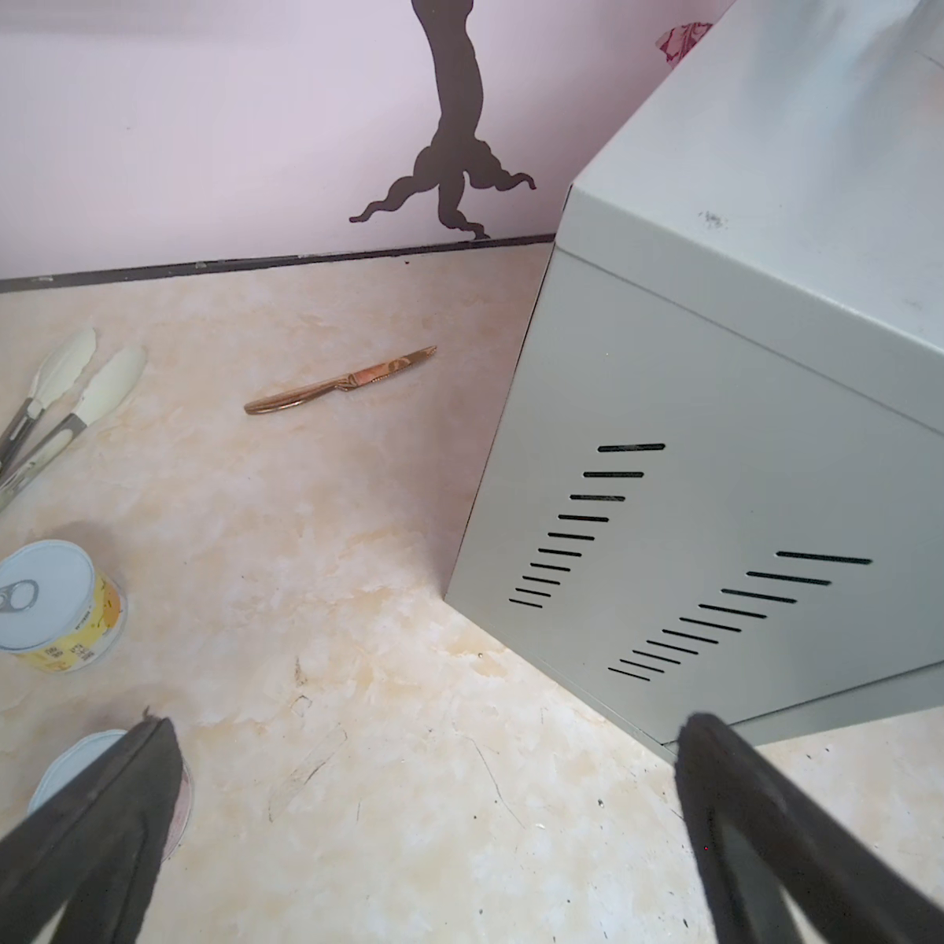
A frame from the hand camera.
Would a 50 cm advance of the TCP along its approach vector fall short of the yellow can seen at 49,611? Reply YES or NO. NO.
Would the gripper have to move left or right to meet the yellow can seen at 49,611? Hmm, left.
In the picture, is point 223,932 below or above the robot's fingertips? In the picture, point 223,932 is below the robot's fingertips.
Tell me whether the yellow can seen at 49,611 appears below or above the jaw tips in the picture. The yellow can seen at 49,611 appears above the jaw tips in the picture.
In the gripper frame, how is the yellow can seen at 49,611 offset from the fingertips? Move 25.2 cm to the left, 16.7 cm down and 21.8 cm forward.
